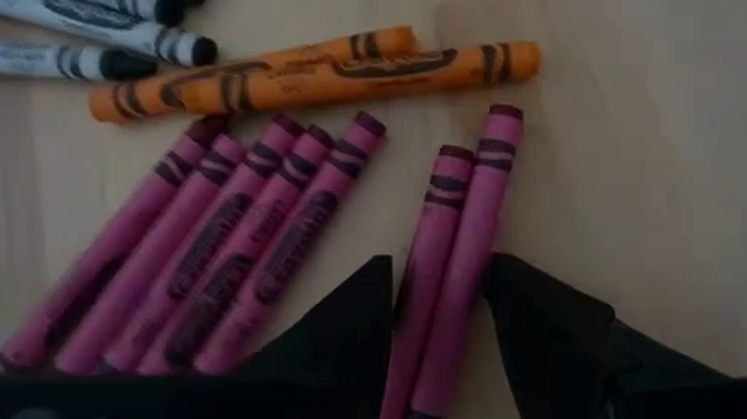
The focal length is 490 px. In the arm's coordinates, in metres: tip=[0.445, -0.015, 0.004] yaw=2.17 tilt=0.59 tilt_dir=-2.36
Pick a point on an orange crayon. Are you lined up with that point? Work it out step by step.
Orange crayon: pixel (473, 68)
Going straight down, the gripper lands at: (454, 279)
Offset right in the picture ≈ 0.005 m
Offset up in the picture ≈ 0.048 m
Picture right, in the arm's axes = (cos(yaw), sin(yaw)) = (cos(2.17), sin(2.17)) = (-0.564, 0.826)
Picture up, in the arm's axes = (-sin(yaw), cos(yaw)) = (-0.826, -0.564)
Move = offset right · picture right + offset up · picture up = 0.005 · (-0.564, 0.826) + 0.048 · (-0.826, -0.564) = (-0.042, -0.023) m
Goal = tip + move = (0.445, -0.015) + (-0.042, -0.023) = (0.403, -0.038) m
Distance to move = √((-0.042)² + (-0.023)²) = 0.048 m
Lined up (within 0.02 m)? 0.048 ≥ 0.02, so no
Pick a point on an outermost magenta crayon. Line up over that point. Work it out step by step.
Outermost magenta crayon: pixel (247, 317)
Going straight down, the gripper lands at: (454, 279)
Offset right in the picture ≈ -0.046 m
Offset up in the picture ≈ -0.009 m
Picture right, in the arm's axes = (cos(yaw), sin(yaw)) = (cos(2.17), sin(2.17)) = (-0.564, 0.826)
Picture up, in the arm's axes = (-sin(yaw), cos(yaw)) = (-0.826, -0.564)
Move = offset right · picture right + offset up · picture up = -0.046 · (-0.564, 0.826) + (-0.009) · (-0.826, -0.564) = (0.033, -0.033) m
Goal = tip + move = (0.445, -0.015) + (0.033, -0.033) = (0.478, -0.048) m
Distance to move = √(0.033² + (-0.033)²) = 0.047 m
Lined up before the move (within 0.02 m)? 0.047 ≥ 0.02, so no
